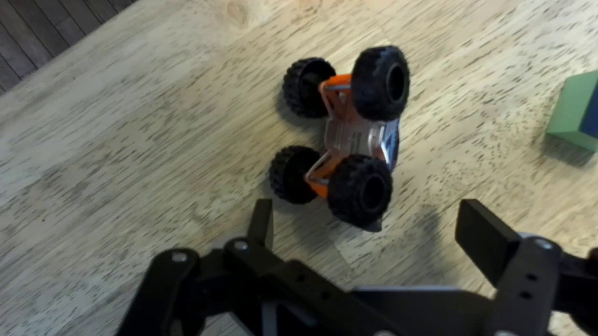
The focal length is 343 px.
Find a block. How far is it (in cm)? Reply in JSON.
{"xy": [573, 109], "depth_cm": 16.9}
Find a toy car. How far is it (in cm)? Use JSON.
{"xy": [343, 133], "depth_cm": 15.0}
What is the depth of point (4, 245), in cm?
16.2
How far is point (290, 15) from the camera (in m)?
0.165
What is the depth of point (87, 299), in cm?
16.8
